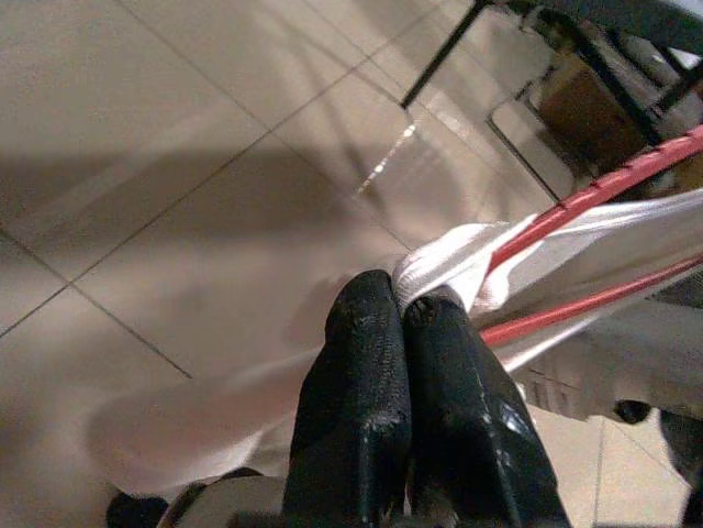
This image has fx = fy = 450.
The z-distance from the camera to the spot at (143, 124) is 0.90 m.
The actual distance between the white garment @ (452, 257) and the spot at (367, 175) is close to 1.07 m.
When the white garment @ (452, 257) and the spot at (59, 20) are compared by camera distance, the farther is the spot at (59, 20).
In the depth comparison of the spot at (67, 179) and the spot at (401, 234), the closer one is the spot at (67, 179).
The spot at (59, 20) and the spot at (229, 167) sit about 0.45 m from each other.
